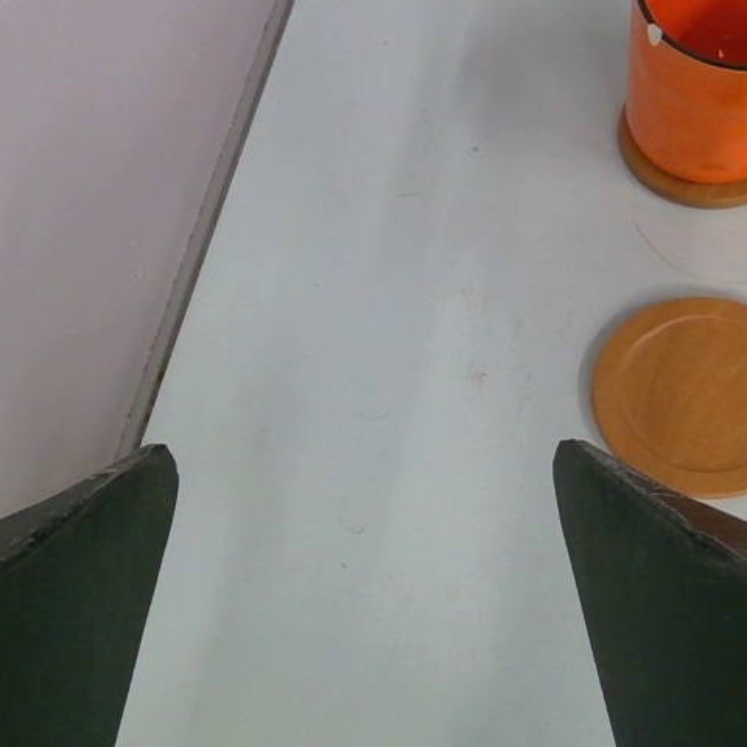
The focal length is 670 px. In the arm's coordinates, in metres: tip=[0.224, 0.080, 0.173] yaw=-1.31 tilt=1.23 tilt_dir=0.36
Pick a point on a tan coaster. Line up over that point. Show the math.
Tan coaster: pixel (705, 380)
Spot straight below the gripper: (473, 535)
Error right in the picture ≈ 0.104 m
Error up in the picture ≈ 0.061 m
Picture right, in the arm's axes = (cos(yaw), sin(yaw)) = (cos(-1.31), sin(-1.31)) = (0.258, -0.966)
Picture up, in the arm's axes = (-sin(yaw), cos(yaw)) = (0.966, 0.258)
Move = error right × picture right + error up × picture up = 0.104 × (0.258, -0.966) + 0.061 × (0.966, 0.258) = (0.086, -0.085) m
New position = tip + move = (0.224, 0.080) + (0.086, -0.085) = (0.310, -0.005) m
Distance to move = √(0.086² + (-0.085)²) = 0.121 m
Lined up before moving (within 0.02 m)? 0.121 ≥ 0.02, so no
